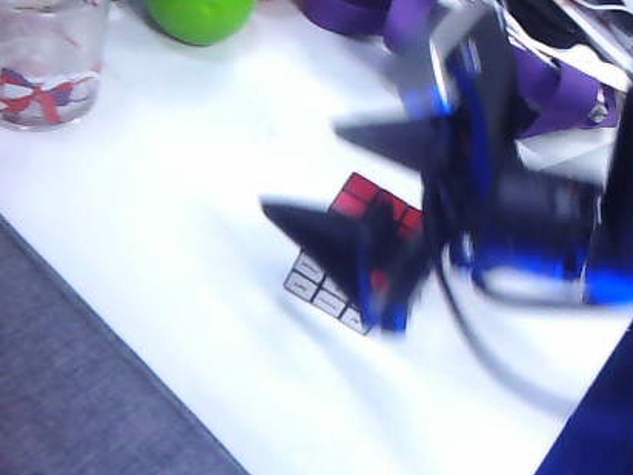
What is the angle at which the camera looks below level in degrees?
51
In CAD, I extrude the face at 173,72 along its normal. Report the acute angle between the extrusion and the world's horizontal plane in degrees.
90
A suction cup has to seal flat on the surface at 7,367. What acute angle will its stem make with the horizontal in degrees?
89
